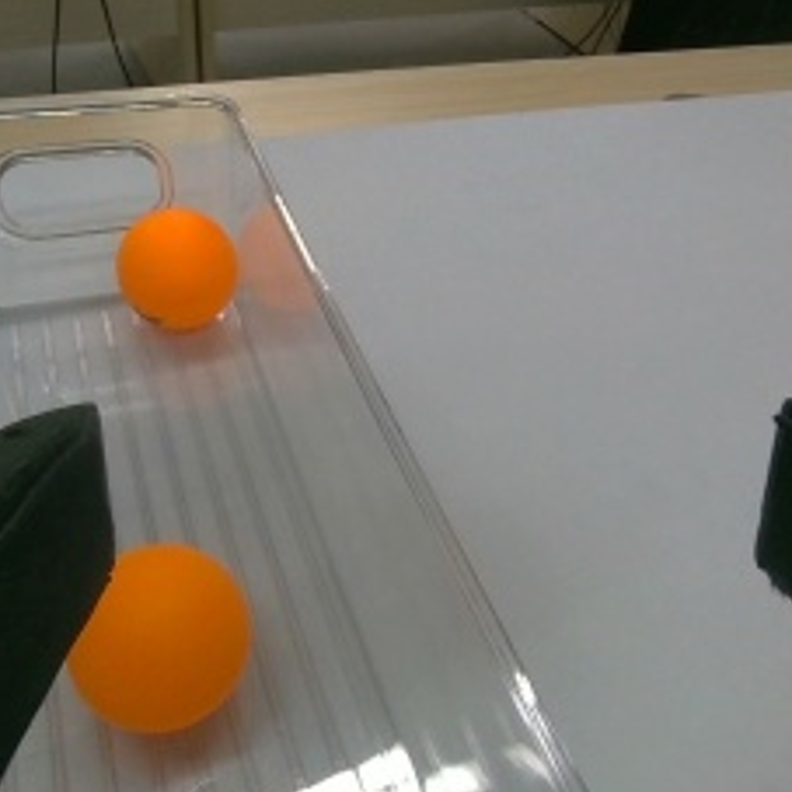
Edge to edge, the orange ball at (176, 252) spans 3.9 centimetres.
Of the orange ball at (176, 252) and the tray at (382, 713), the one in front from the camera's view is the tray.
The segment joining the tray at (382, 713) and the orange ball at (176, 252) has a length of 14.9 centimetres.
